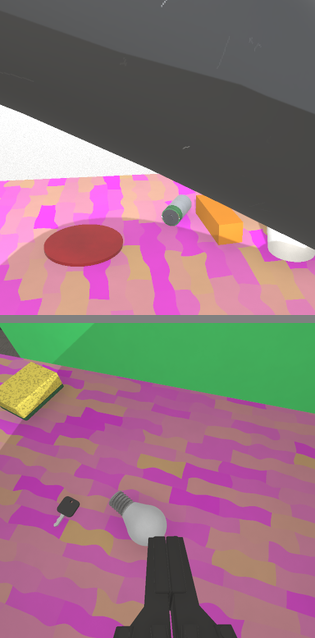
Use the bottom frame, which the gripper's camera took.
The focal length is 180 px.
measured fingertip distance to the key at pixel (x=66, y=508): 0.19 meters.
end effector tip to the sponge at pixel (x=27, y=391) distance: 0.37 meters.
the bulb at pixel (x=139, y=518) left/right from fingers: Left: 0.02 meters.
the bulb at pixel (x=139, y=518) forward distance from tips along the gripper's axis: 0.07 meters.
